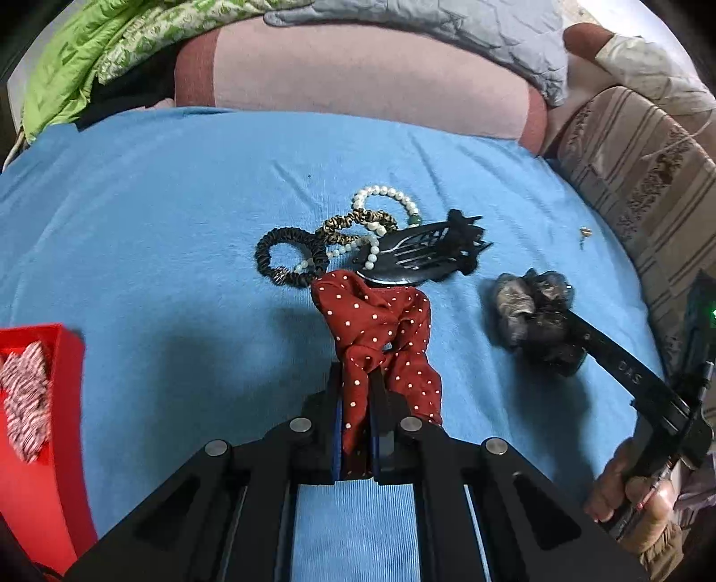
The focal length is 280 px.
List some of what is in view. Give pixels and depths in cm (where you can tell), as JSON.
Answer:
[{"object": "grey-black scrunchie", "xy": [527, 314], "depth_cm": 19.0}, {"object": "striped scrunchie", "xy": [24, 399]}, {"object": "red polka-dot scrunchie", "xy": [380, 340], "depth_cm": 11.0}, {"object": "blue bed cover", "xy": [178, 202], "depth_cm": 21.7}]

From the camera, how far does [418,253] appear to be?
0.201 metres

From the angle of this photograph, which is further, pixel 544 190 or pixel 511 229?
pixel 544 190

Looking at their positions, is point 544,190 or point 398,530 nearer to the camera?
point 398,530

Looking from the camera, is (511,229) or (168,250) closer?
(168,250)

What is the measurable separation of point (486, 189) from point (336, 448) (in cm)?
36.9

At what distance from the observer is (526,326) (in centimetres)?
18.8

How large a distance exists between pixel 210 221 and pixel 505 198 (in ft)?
1.184

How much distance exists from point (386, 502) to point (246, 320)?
0.485 ft

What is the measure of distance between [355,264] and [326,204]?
74mm

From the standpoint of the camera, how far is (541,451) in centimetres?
15.9

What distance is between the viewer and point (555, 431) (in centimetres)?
16.9

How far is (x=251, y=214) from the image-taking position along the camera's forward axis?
0.735 feet

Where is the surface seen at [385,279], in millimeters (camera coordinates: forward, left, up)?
(194, -21, 14)

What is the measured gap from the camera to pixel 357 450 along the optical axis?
0.283 ft

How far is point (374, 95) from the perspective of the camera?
38.2 centimetres

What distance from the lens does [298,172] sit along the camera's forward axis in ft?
0.873

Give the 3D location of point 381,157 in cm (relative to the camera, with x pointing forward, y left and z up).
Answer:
(31.2, -3.2, 17.8)
